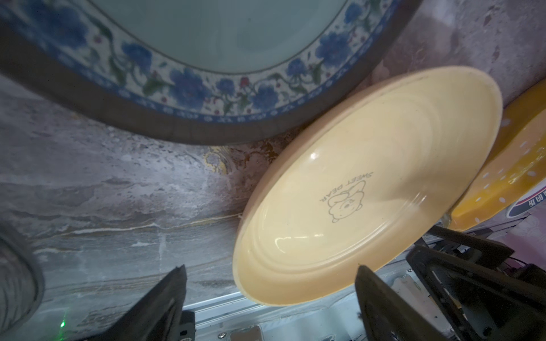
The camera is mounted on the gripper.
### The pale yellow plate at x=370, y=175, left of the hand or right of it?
right

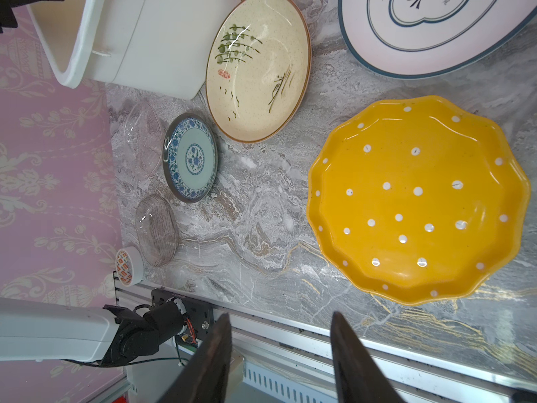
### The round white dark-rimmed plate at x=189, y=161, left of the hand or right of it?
left

